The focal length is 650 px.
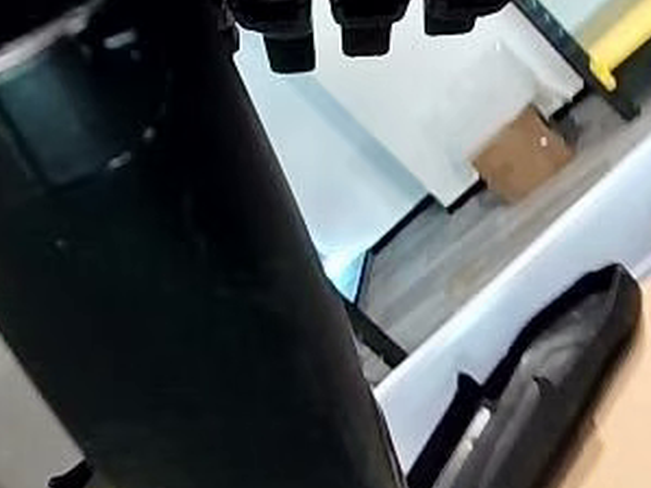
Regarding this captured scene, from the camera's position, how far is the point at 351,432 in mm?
78

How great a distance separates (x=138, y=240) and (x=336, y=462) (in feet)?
0.12

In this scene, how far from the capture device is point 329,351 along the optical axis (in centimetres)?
7.3

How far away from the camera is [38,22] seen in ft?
0.17

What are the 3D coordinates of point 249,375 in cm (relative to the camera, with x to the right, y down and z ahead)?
(-0.8, 1.3, 6.7)

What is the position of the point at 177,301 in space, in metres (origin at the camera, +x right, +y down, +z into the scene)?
(-0.014, 0.005, 0.061)

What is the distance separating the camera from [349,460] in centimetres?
7.8

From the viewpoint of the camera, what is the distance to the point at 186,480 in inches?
2.81

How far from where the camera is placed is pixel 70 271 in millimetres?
57

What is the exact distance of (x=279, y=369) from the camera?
0.224 feet

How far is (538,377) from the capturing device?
49.0 cm

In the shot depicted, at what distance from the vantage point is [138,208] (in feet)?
0.18

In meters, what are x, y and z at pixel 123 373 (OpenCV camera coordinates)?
(-0.019, 0.012, 0.063)
